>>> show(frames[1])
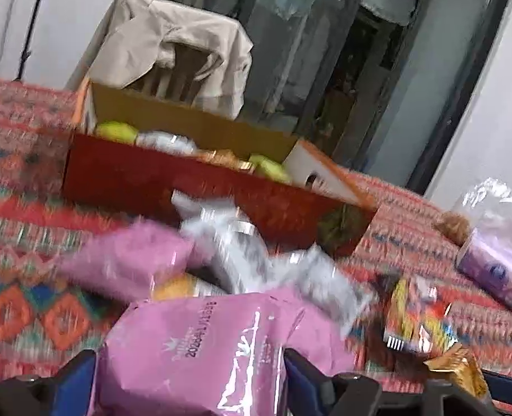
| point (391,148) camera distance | 108.2 in |
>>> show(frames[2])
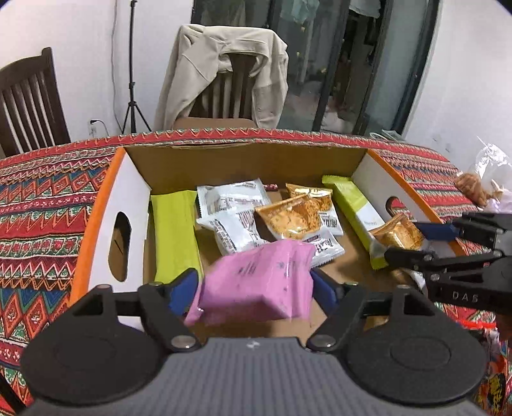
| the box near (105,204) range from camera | 6.4 in |
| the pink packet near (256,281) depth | 4.9 in |
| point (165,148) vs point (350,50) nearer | Point (165,148) |
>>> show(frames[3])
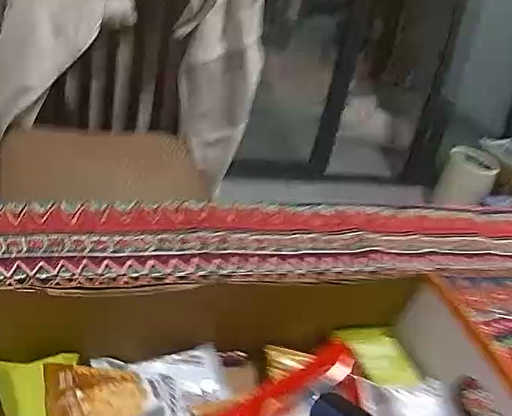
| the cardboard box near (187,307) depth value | 13.7 in |
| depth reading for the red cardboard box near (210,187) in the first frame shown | 14.8 in |
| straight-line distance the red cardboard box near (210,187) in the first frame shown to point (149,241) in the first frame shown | 4.2 in |
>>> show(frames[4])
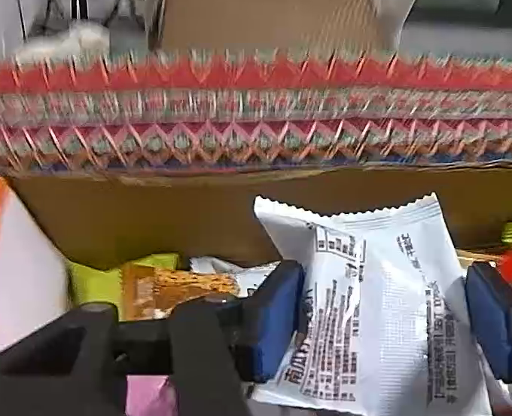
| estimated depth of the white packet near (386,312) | 5.1 in |
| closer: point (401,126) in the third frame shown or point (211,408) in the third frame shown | Point (211,408) in the third frame shown |
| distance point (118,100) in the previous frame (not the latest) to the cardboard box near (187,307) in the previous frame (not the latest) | 34.8 in |
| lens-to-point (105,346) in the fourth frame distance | 3.6 in |
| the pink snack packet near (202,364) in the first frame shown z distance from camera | 4.8 in |
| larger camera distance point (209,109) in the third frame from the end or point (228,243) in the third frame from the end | Point (209,109) in the third frame from the end |
